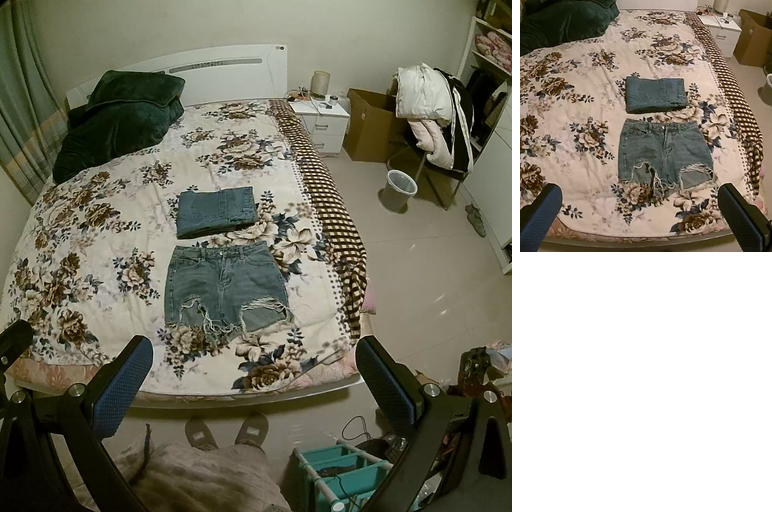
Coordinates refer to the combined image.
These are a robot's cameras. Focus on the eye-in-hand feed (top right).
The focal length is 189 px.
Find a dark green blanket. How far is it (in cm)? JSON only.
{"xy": [564, 13], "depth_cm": 117.7}
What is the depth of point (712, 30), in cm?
162.8
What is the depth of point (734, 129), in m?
0.872
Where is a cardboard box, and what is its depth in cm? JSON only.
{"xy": [756, 42], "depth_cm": 165.8}
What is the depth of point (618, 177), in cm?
75.2
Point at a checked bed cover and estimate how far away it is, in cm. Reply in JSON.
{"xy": [739, 111], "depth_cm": 93.2}
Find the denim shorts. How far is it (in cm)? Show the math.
Location: (664, 155)
Opposite edges: (618, 156), (712, 160)
Size in pixels = √((712 − 618)² + (160 − 156)²) = 94 px
True size ≈ 41.4 cm
Depth = focal length × true size / size in pixels = 189 × 41.4 / 94 = 83.2 cm
